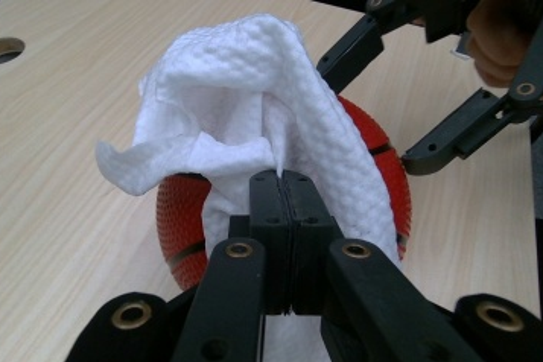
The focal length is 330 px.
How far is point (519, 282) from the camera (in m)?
0.217
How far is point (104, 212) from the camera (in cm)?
24.1
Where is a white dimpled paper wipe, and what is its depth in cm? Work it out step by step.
Location: (263, 99)
Opposite edges: (153, 69), (396, 240)
Size in pixels = √((396 - 153)² + (240 - 69)²) = 297 px
Physical size ≈ 9.6 cm
Distance from the camera = focal length × physical size / size in pixels = 330 × 9.6 / 297 = 10.7 cm
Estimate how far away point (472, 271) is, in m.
0.220
